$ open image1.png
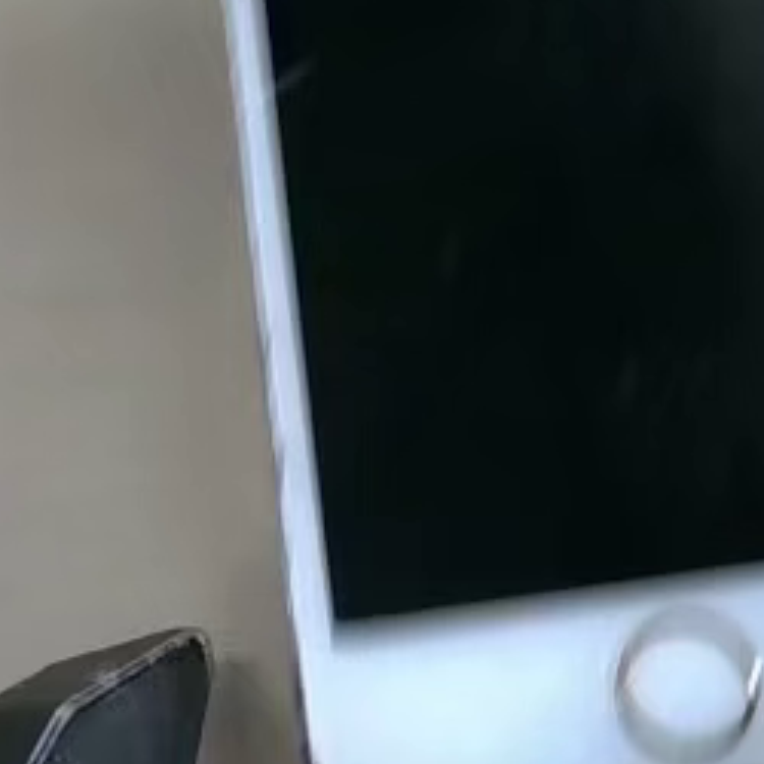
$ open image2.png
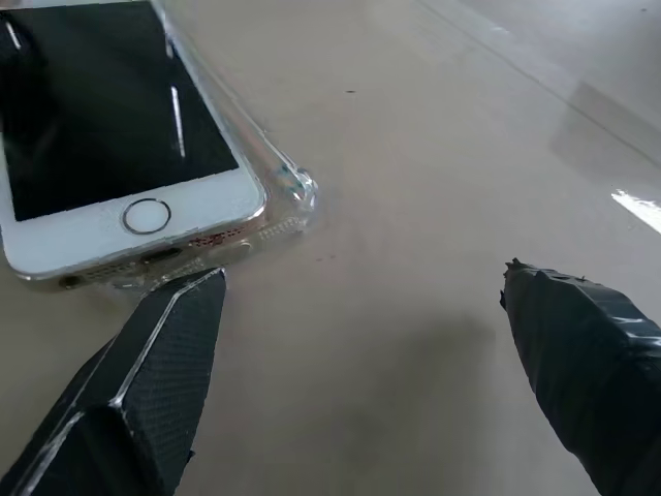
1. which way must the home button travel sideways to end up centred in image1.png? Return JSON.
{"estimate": "left"}
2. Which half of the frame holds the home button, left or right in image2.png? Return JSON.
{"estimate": "left"}
